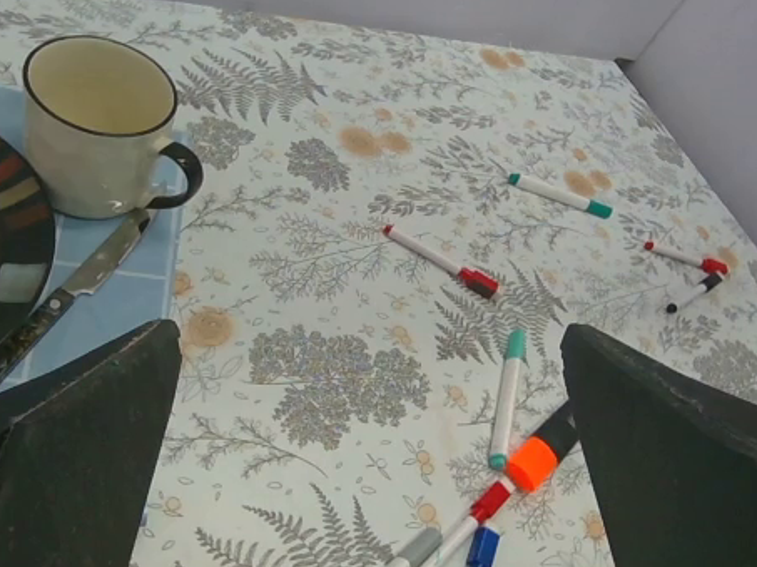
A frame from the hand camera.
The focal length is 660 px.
Q: How far do I shift left or right to line up with the teal-capped pen @ <517, 340>? Report lengths in mm.
A: right: 113
Q: does the gripper need to shift left to line up with the knife
Answer yes or no.
A: Yes
Q: In the approach direction, what's the distance between the fingertips and the teal-capped pen @ <517, 340>? Report lengths in mm.
A: 205
Q: Could you work out how far sideways the hand has to go to line up with the orange cap @ <532, 462>? Report lengths in mm.
A: right: 108
Q: Side of the blue cap @ <483, 544> with respect to the end effector: left or right?
A: right
Q: On which side, left or right, of the fingers is the cream mug?
A: left
Q: Is the cream mug still farther away than 130 millimeters along the line the tool tip is pointing? Answer yes or no.
A: Yes
